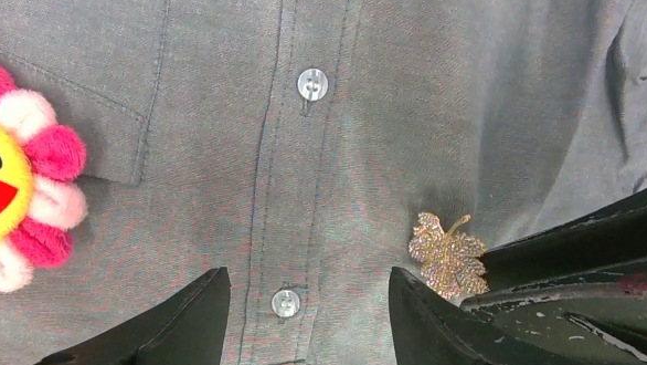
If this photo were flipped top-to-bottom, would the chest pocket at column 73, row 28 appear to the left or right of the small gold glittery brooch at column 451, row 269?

left

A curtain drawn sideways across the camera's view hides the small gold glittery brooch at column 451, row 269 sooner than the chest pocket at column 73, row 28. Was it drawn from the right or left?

right

